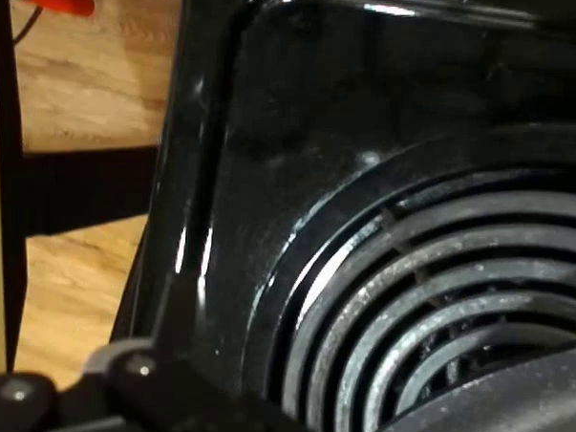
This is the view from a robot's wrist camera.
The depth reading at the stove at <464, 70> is 25.5 centimeters.
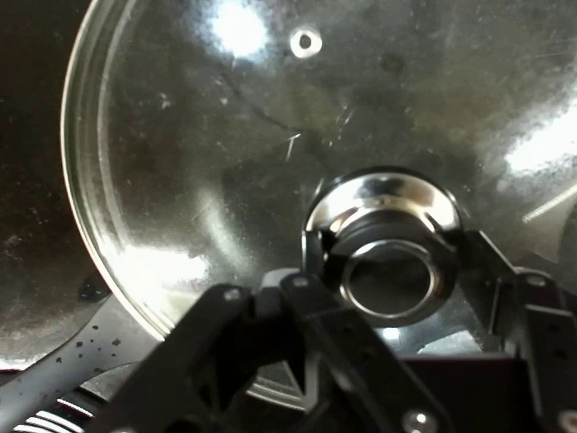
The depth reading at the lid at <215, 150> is 24.9 centimeters.
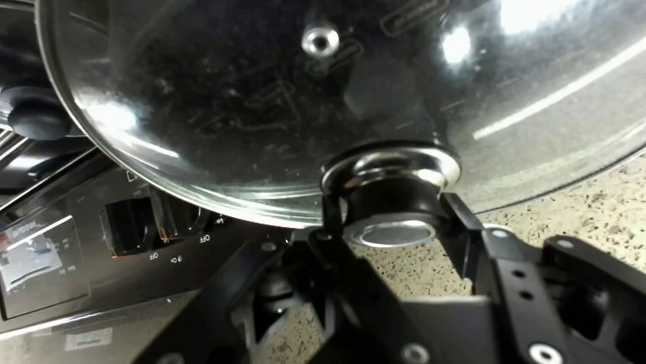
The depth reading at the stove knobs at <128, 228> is 33.8 centimeters.
